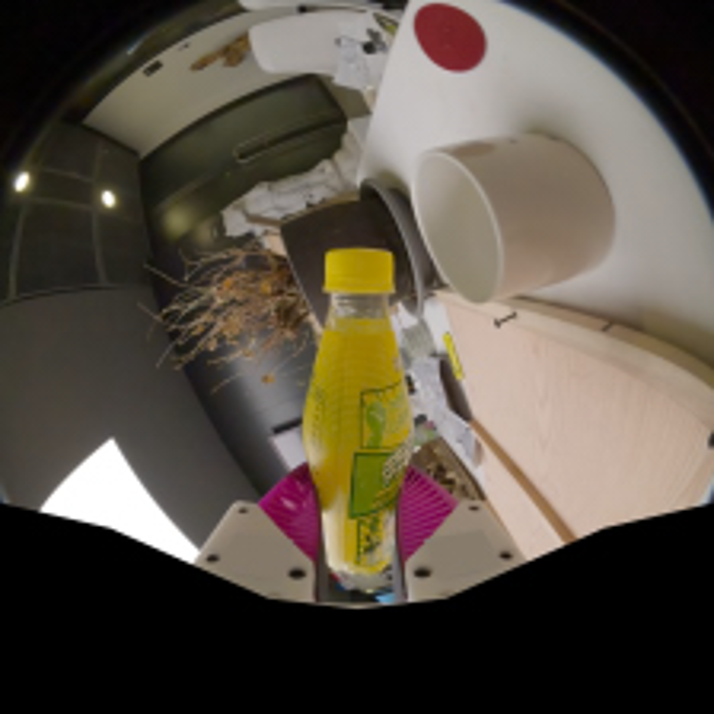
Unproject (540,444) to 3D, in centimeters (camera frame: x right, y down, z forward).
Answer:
(21.8, 10.6, 26.8)

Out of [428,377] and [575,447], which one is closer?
[575,447]

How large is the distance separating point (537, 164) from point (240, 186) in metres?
3.230

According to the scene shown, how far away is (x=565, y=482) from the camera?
0.711ft

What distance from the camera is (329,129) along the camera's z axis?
2.339m

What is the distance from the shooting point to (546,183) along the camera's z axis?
0.268 ft

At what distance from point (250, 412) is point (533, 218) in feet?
9.719

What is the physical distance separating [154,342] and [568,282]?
296.7 centimetres

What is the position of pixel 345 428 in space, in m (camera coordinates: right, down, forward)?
(-0.004, 0.028, 0.104)

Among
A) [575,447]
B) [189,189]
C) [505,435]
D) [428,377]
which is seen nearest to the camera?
[575,447]

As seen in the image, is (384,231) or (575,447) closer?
(575,447)

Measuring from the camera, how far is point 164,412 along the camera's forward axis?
2013 millimetres

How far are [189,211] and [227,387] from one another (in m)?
2.057

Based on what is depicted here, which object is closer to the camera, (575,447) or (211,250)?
(575,447)

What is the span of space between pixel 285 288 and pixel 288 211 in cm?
183.7

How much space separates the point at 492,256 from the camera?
6.09 inches

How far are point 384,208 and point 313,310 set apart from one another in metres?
0.205

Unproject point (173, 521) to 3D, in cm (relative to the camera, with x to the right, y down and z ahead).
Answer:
(-143.9, 129.3, 150.6)

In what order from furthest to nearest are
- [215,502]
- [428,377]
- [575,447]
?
[215,502] > [428,377] > [575,447]

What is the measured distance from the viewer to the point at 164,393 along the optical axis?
2107 mm

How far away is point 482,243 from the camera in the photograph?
0.157 meters

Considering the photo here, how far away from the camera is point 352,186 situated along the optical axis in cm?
188.8

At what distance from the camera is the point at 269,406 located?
8.924 feet
